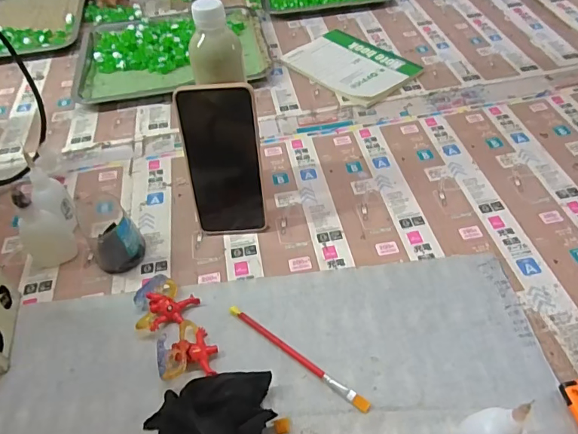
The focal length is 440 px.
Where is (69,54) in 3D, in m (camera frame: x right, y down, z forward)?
(-0.382, -0.283, 0.782)

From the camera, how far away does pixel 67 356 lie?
0.410m

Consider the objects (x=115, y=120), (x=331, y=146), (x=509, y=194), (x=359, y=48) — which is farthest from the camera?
(x=359, y=48)

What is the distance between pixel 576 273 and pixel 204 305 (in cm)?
37.5

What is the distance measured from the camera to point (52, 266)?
18.91 inches

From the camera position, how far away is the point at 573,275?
434 mm

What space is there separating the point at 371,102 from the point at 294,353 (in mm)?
397

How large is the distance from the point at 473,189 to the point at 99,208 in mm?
448

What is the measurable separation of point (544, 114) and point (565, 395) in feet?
1.319

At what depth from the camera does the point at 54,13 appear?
0.886m

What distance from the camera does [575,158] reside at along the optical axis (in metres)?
0.542

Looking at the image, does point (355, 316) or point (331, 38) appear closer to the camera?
point (355, 316)

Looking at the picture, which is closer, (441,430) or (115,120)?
(441,430)

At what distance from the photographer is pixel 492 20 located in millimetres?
771

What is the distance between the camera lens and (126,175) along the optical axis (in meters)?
0.575

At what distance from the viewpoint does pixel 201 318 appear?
0.426 meters

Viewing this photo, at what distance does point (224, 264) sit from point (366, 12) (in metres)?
0.593

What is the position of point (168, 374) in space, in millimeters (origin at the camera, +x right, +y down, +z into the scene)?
(-101, 133, 374)

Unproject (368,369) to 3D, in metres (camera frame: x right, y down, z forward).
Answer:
(0.070, 0.134, 0.384)

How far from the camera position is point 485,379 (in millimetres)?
371

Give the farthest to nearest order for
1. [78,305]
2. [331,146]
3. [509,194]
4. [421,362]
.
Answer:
[331,146], [509,194], [78,305], [421,362]

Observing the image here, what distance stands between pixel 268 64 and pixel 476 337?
1.682 feet

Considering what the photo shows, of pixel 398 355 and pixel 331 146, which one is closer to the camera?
pixel 398 355
